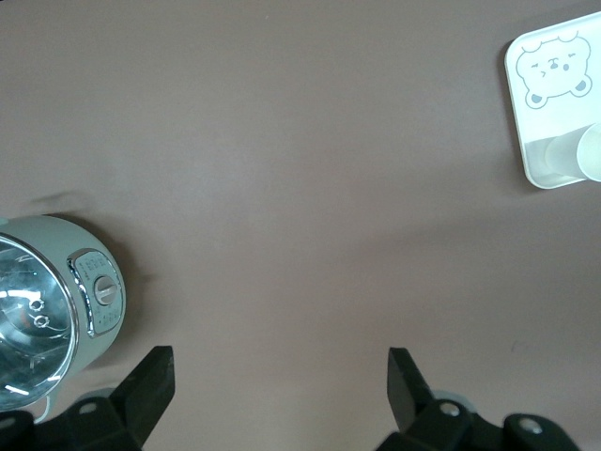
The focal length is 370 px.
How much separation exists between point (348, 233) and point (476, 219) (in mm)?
195

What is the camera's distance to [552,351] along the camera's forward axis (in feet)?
1.89

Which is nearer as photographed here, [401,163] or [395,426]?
[401,163]

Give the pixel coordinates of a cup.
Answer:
[591, 151]

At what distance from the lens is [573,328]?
568mm

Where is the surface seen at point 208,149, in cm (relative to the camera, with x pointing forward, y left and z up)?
(54.9, 14.3, 12.0)

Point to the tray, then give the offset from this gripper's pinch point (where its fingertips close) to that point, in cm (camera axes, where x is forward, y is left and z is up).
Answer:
(554, 127), offset (36.1, -37.6, 21.1)

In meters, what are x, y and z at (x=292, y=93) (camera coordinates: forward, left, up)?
(0.533, 0.016, 0.200)

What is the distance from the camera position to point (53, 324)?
1.614 ft

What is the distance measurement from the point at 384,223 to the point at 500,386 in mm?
331

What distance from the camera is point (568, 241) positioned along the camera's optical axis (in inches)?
21.65

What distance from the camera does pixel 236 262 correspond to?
0.57 m

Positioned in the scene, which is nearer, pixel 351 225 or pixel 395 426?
pixel 351 225

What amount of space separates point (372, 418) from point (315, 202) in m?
0.37

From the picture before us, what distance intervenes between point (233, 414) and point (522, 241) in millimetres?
544

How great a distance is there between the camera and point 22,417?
4.02 inches

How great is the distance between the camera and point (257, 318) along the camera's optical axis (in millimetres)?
584

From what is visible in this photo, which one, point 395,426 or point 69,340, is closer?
point 69,340

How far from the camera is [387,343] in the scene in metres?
0.58
